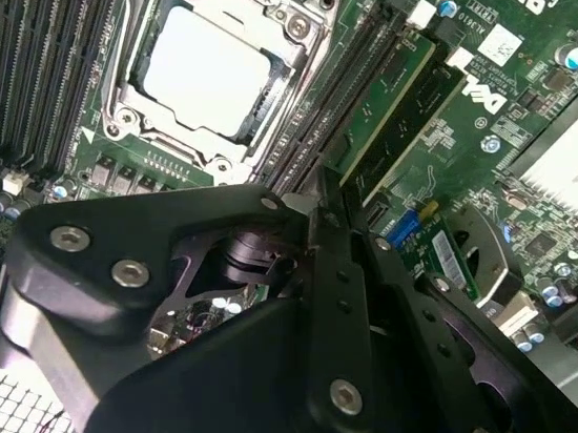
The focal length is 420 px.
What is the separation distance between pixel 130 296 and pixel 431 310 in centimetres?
6.6

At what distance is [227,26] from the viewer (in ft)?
0.52

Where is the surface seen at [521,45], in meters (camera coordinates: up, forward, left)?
(0.067, 0.159, -0.092)

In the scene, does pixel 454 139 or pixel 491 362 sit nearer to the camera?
pixel 491 362

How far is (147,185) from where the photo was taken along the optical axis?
0.20m

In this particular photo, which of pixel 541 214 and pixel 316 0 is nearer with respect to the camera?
pixel 316 0

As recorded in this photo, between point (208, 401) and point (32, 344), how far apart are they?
3.5 cm

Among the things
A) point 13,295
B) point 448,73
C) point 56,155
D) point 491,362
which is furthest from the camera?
point 56,155

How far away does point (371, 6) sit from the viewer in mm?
155

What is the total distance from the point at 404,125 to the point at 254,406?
129mm

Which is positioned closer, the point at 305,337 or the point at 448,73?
the point at 305,337

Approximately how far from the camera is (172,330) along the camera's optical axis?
24.9 cm

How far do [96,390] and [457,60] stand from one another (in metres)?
0.15

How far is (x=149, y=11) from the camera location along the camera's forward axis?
0.518 ft

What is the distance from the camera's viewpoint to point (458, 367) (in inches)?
3.18

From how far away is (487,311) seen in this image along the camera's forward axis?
0.14 m

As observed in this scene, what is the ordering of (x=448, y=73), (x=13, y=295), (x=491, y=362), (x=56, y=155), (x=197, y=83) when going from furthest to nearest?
(x=56, y=155), (x=197, y=83), (x=448, y=73), (x=491, y=362), (x=13, y=295)

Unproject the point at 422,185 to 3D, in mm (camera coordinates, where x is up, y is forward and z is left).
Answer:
(15, 196, -64)

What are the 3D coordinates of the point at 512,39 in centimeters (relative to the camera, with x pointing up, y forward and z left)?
(6.9, 15.8, -8.7)

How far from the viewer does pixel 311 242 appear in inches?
4.25

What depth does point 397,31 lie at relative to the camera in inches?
6.04

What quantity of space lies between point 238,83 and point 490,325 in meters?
0.13

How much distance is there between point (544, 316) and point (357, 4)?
0.640 ft
